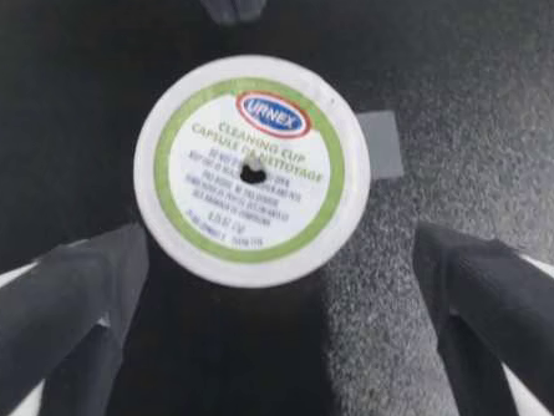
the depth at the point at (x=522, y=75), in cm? 20.5 centimetres or so.
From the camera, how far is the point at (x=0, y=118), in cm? 20.0 centimetres or so.
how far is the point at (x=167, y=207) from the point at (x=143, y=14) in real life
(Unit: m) The distance is about 0.064 metres.
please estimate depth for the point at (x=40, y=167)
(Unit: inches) Maybe 7.8 inches.
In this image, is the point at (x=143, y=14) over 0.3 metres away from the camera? No.
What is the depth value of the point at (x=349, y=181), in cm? That's 16.9 centimetres.
